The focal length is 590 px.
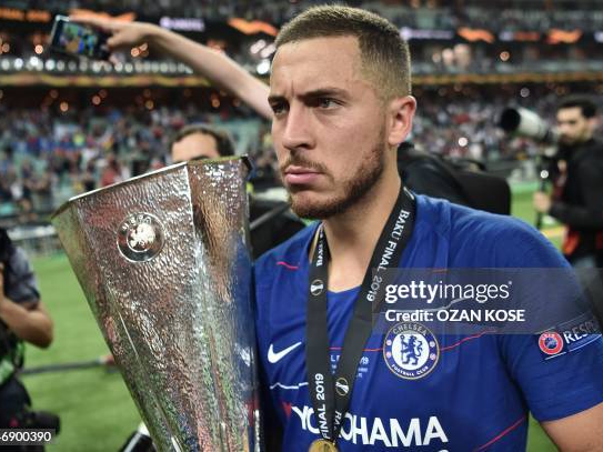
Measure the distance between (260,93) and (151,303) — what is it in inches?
54.5

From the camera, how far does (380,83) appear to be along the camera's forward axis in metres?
1.13

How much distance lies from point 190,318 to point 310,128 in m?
0.41

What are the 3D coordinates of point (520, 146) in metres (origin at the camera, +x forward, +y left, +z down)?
(25.77, -9.61, -3.51)

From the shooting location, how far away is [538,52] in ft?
150

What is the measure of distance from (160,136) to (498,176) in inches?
997

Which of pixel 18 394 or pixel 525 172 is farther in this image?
pixel 525 172

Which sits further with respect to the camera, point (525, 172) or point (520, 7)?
point (520, 7)

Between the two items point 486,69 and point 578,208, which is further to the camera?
point 486,69

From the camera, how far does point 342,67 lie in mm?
1091

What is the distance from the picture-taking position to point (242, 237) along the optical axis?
1.03 meters

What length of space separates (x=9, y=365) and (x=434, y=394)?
6.06ft

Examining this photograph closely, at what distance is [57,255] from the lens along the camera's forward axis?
12.2 m

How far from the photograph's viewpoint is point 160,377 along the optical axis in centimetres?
90

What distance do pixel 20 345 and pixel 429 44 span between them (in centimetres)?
4225

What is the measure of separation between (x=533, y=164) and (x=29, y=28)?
82.9 ft

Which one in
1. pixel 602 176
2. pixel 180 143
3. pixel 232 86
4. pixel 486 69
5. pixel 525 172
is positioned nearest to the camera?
pixel 232 86

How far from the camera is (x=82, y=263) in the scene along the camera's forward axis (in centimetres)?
93

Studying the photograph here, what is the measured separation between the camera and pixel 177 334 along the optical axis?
35.7 inches

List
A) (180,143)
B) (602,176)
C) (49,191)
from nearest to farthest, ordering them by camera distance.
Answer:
(180,143) → (602,176) → (49,191)

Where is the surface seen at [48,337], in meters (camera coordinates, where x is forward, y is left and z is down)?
(2.43, 1.03, 0.45)

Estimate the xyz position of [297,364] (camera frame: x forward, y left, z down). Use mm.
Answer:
(1171, 9, 276)

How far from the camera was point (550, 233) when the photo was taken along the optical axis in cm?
1043
